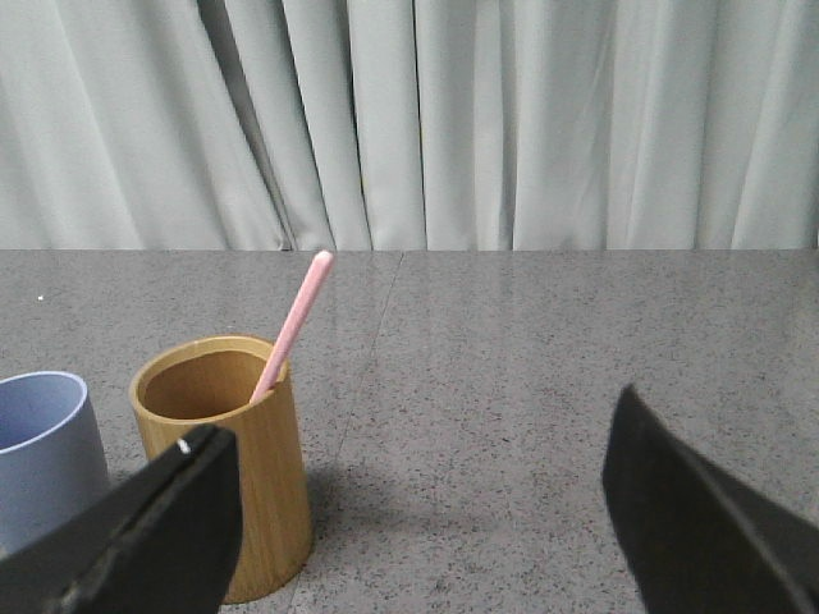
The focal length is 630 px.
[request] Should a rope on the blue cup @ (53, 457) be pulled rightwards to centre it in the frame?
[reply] yes
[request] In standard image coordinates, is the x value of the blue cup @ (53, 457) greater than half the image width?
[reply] no
